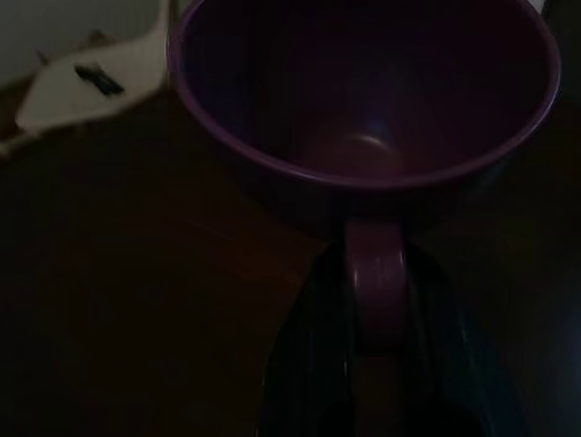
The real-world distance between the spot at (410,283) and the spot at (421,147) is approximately 3.3 in.
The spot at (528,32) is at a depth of 4.3 in.
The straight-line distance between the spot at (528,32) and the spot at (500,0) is 0.6 in.
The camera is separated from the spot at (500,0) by 4.6 in.
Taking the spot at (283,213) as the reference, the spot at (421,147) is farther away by 2.2 in.
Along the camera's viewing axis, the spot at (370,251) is 3.5 in out.
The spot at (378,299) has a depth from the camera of 3.4 in.
